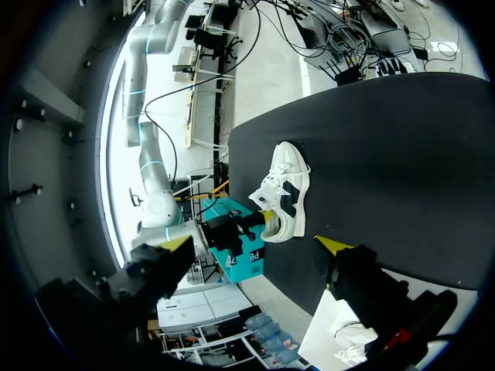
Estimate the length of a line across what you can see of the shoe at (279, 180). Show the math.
Physical span ≈ 28.0 cm
Edge pixels: (274, 242), (283, 141)
Span in the image = √((283 - 274)² + (242 - 141)²) = 101 px
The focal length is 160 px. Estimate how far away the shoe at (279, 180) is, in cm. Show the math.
Depth = focal length × physical span / span in the image = 160 × 28.0 / 101 = 44.4 cm
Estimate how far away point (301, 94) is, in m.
1.347
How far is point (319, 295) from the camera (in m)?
0.381
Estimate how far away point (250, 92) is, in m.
2.178
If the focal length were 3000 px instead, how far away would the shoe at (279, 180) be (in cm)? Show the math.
Depth = focal length × physical span / span in the image = 3000 × 28.0 / 101 = 831.7 cm
